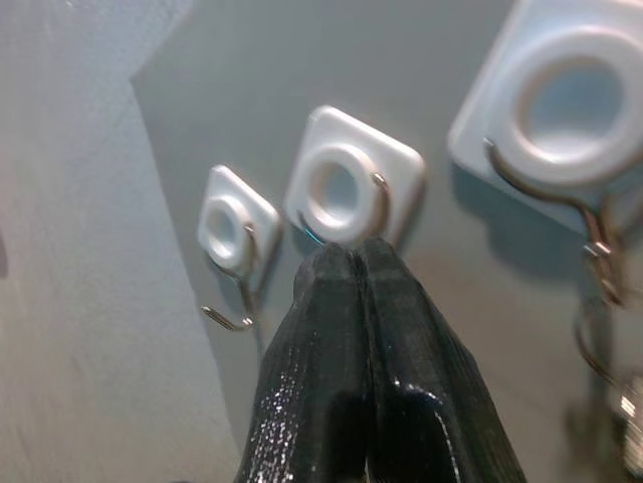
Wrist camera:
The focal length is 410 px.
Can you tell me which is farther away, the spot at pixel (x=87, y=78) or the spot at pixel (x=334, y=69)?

The spot at pixel (x=87, y=78).

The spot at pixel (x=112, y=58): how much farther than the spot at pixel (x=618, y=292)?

0.14 metres.

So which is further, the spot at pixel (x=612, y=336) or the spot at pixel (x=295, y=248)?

The spot at pixel (x=295, y=248).

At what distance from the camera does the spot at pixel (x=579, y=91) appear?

0.08 metres.

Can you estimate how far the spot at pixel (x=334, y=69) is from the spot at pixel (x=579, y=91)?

0.07 metres.

